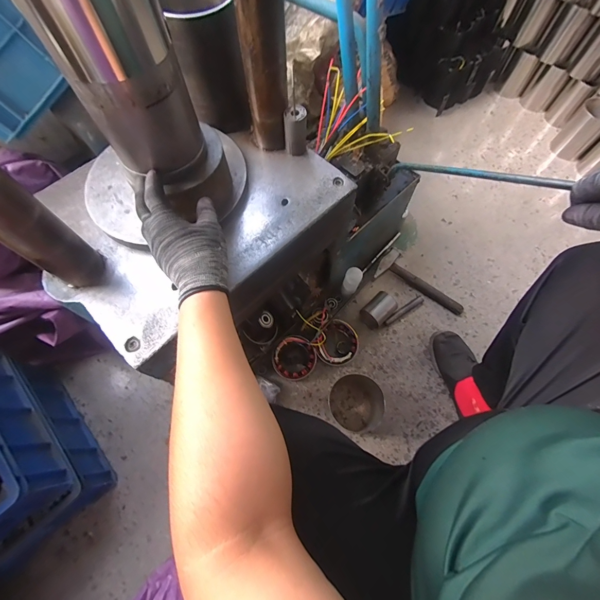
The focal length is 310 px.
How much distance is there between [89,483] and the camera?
2.250 ft

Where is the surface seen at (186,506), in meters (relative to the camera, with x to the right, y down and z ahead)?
(-0.090, 0.164, 0.247)

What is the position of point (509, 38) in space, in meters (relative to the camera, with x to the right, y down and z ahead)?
(0.803, -1.000, 1.195)

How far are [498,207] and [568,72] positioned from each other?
1.946 ft

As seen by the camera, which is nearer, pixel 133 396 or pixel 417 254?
pixel 133 396

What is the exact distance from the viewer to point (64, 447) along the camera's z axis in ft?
2.202

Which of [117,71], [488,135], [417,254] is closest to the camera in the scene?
[117,71]

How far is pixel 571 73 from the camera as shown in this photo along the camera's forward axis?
3.730 ft

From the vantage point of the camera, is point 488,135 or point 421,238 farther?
point 488,135

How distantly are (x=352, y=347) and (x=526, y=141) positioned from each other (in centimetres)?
109.9

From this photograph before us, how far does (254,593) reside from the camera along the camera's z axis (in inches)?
8.29

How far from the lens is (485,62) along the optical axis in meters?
1.190

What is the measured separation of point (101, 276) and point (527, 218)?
4.034ft

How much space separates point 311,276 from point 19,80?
0.639 meters

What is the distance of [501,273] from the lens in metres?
0.968

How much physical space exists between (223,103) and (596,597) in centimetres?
72.2

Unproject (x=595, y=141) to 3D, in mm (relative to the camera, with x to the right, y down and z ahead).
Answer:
(1014, -545, 1071)

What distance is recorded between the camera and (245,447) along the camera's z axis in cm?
27.4

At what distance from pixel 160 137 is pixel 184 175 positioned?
2.49 inches

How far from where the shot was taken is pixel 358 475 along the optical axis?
1.240ft

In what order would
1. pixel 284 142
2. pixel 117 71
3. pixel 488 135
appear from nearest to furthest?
pixel 117 71 → pixel 284 142 → pixel 488 135

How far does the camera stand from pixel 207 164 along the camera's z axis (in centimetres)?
45.1

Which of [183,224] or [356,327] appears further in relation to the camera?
[356,327]
